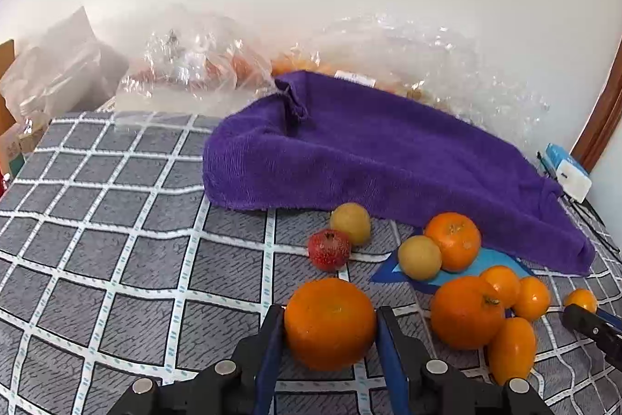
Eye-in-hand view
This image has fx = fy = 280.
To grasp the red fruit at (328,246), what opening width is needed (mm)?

23

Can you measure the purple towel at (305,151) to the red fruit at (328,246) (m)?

0.061

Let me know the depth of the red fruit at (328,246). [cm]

14.7

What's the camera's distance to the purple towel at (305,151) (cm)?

16.4

